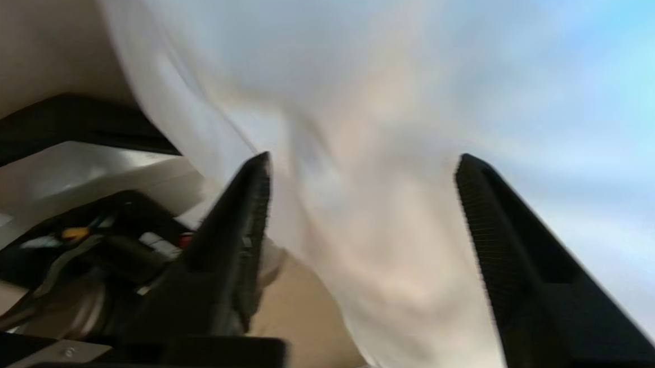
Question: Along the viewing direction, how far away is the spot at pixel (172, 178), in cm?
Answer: 47.5

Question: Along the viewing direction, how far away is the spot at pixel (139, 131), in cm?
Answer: 44.6

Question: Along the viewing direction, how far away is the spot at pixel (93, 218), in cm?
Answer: 51.2

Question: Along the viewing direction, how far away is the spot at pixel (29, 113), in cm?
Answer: 44.1

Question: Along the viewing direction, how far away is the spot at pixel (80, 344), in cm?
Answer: 38.1

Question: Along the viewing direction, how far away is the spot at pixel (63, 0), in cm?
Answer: 50.4

